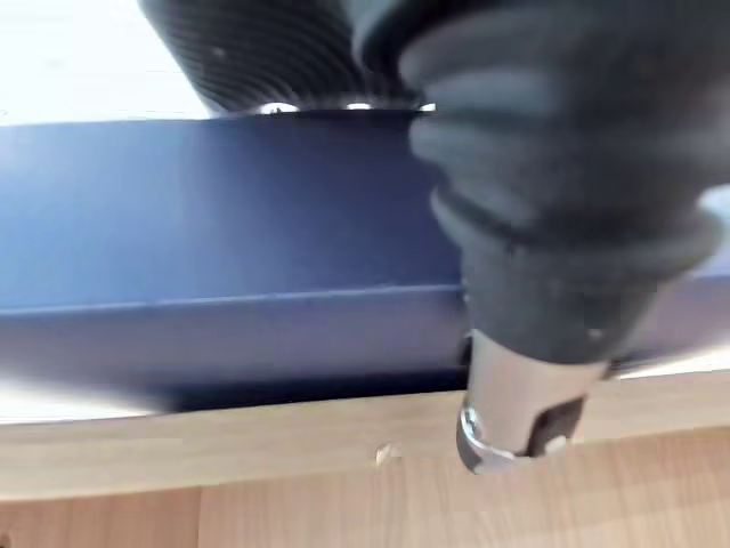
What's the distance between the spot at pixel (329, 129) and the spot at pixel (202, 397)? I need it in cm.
~7.3 cm
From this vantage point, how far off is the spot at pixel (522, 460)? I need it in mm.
~68 mm
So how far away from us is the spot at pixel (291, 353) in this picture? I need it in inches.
~2.8 in
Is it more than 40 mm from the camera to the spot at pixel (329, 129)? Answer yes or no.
yes
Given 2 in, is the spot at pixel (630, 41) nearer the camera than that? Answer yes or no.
yes
